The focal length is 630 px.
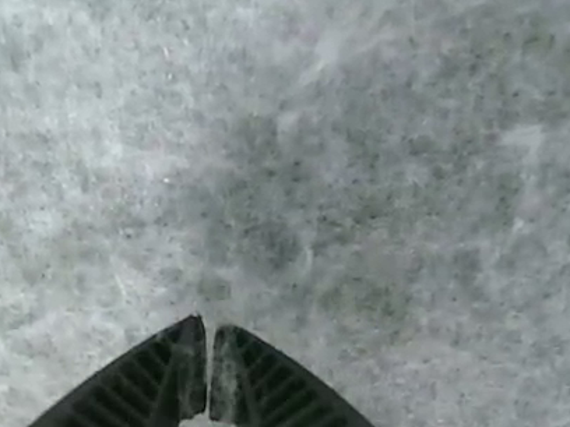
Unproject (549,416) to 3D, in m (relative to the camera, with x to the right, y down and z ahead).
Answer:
(0.054, 0.042, 0.135)

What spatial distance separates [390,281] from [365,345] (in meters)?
0.014

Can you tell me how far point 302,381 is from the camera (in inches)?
4.20

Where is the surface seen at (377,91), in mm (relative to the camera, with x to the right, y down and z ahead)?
(17, -23, 120)

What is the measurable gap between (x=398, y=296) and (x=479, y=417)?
32 millimetres

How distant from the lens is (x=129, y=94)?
119 mm

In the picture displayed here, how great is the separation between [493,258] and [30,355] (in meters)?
0.096

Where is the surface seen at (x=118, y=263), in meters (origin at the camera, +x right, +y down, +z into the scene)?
(-0.033, 0.010, 0.124)

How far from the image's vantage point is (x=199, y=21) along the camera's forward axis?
11.6cm

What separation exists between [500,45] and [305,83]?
3.5 centimetres

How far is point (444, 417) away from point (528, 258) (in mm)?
37

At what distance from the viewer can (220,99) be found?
119mm

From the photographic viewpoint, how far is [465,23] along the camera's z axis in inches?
4.64

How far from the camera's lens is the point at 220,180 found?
12.2 cm

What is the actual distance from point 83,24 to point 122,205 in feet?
0.113

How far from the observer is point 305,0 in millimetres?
116

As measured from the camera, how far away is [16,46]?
116mm

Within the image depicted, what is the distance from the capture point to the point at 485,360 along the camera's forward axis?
0.132 meters
